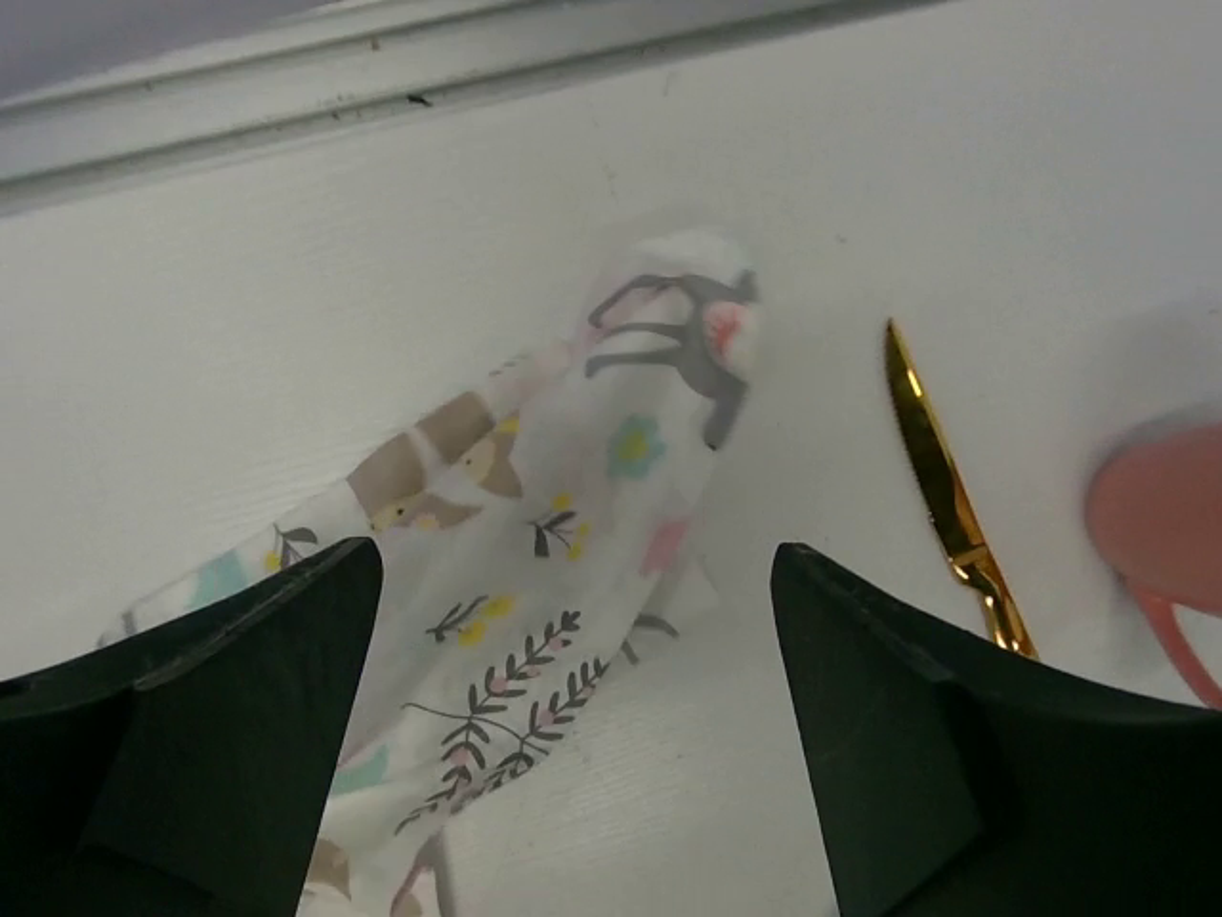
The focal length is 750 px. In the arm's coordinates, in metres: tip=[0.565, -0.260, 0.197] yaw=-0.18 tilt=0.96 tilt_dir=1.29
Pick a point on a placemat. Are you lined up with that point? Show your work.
Placemat: pixel (556, 554)
Where the gripper would land if lowered straight down: (537, 540)
Offset right in the image ≈ 0.008 m
Offset up in the image ≈ -0.006 m
Image right, in the arm's axes = (cos(yaw), sin(yaw)) = (cos(-0.18), sin(-0.18)) = (0.984, -0.179)
Image up, in the arm's axes = (-sin(yaw), cos(yaw)) = (0.179, 0.984)
Move = offset right × image right + offset up × image up = 0.008 × (0.984, -0.179) + (-0.006) × (0.179, 0.984) = (0.007, -0.007) m
Target = tip + move = (0.565, -0.260) + (0.007, -0.007) = (0.572, -0.267) m
Distance to move = √(0.007² + (-0.007)²) = 0.010 m
Lined up (within 0.02 m)? 0.010 < 0.02, so yes
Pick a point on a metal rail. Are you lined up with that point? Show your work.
Metal rail: pixel (480, 65)
Where the gripper would land if lowered straight down: (537, 540)
Offset right in the image ≈ -0.026 m
Offset up in the image ≈ 0.200 m
Image right, in the arm's axes = (cos(yaw), sin(yaw)) = (cos(-0.18), sin(-0.18)) = (0.984, -0.179)
Image up, in the arm's axes = (-sin(yaw), cos(yaw)) = (0.179, 0.984)
Move = offset right × image right + offset up × image up = -0.026 × (0.984, -0.179) + 0.200 × (0.179, 0.984) = (0.010, 0.201) m
Target = tip + move = (0.565, -0.260) + (0.010, 0.201) = (0.575, -0.059) m
Distance to move = √(0.010² + 0.201²) = 0.201 m
Lined up (within 0.02 m)? 0.201 ≥ 0.02, so no
